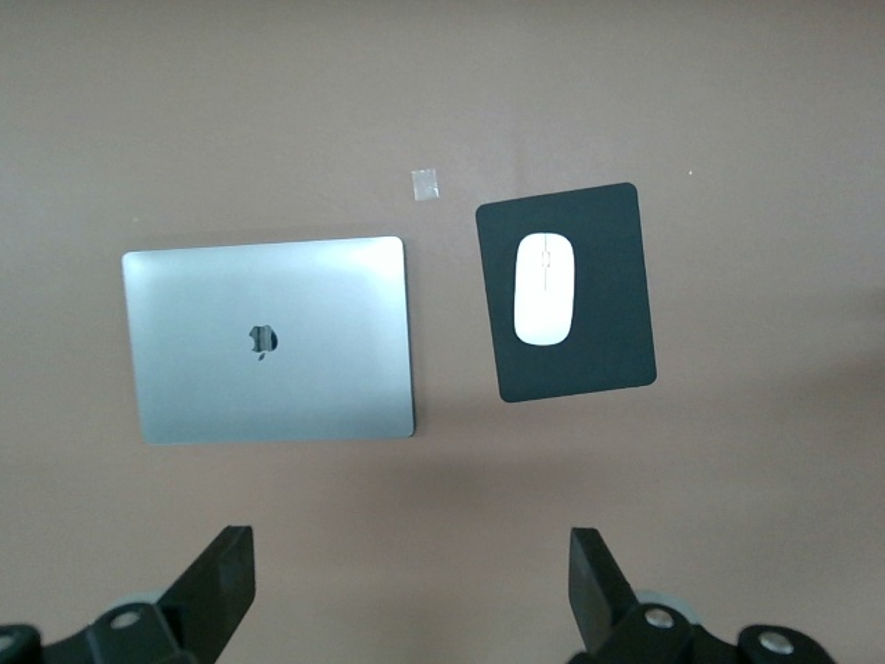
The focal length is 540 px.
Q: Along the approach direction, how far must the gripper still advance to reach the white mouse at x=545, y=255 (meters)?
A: 0.394 m forward.
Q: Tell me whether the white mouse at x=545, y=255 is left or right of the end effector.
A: From what I can see, right.
